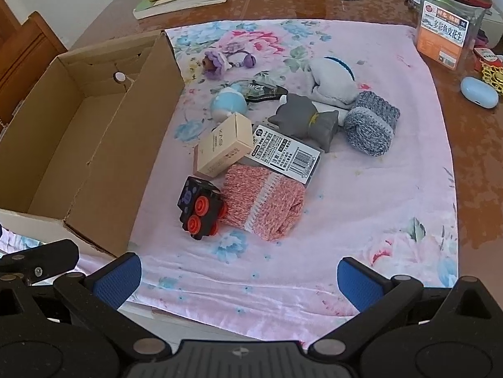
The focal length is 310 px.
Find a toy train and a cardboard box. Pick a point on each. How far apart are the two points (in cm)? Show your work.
Toy train: at (201, 202), depth ≈ 29.3 cm
Cardboard box: at (69, 169), depth ≈ 41.9 cm
Offset across the image ≈ 23.0 cm
Depth offset = 41.9 − 29.3 = 12.6 cm
Straight-line distance = √(offset across the image² + depth offset²) = √(23.0² + 12.6²) = 26.2 cm
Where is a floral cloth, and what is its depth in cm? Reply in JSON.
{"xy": [386, 212], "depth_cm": 29.2}
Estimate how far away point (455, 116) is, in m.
0.331
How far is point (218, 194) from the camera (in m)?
0.301
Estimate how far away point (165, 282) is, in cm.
30.4
